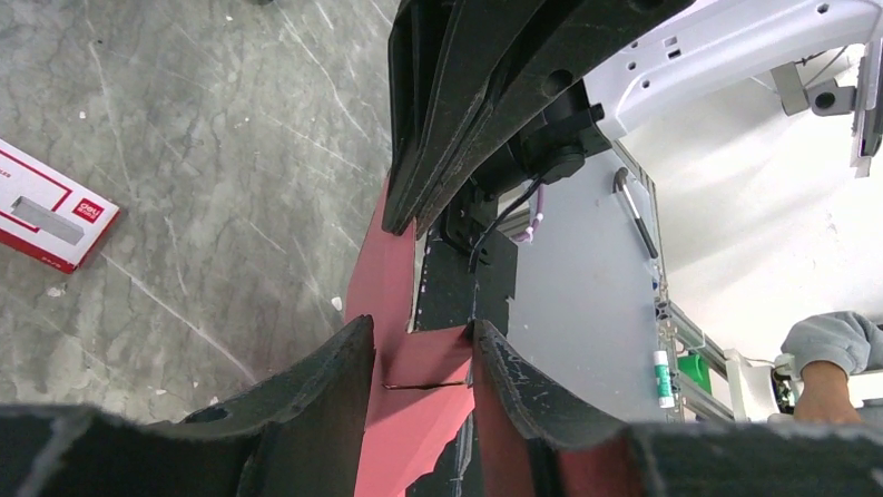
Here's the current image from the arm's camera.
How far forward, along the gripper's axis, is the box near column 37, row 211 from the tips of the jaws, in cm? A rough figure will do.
Roughly 8 cm.
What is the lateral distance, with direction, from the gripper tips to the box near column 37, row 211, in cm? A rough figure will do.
18 cm left.
